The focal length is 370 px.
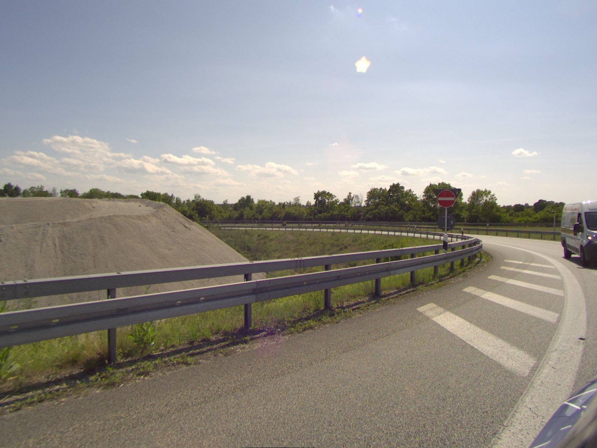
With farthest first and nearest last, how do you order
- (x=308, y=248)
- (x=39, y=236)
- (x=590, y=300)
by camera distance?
(x=308, y=248) → (x=39, y=236) → (x=590, y=300)

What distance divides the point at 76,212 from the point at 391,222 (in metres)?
56.2

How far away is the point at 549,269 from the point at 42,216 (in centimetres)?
4295

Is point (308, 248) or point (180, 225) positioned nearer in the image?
point (180, 225)

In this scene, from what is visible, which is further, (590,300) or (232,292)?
(232,292)

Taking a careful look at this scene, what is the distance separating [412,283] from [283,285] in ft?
100

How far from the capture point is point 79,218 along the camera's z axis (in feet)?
130

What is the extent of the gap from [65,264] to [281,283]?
61.9 feet

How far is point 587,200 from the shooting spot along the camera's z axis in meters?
15.8

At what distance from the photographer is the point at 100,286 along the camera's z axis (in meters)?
28.1

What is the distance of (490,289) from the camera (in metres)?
8.93

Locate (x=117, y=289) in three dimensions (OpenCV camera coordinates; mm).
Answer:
(-14242, 4922, 28378)

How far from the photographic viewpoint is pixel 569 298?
786 centimetres

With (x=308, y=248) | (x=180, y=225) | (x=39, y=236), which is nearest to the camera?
(x=39, y=236)

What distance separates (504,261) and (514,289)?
8.33 metres

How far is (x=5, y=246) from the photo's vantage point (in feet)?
92.9

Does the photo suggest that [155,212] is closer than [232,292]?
No

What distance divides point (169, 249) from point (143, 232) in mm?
2942

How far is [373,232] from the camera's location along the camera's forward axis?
198 ft

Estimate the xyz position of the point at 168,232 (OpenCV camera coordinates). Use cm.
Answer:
(-1359, 85, 3792)

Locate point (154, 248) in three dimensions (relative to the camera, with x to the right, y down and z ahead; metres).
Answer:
(-13.55, 2.18, 34.11)

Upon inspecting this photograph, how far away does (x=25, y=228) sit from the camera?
3044 cm

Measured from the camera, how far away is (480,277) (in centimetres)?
1136
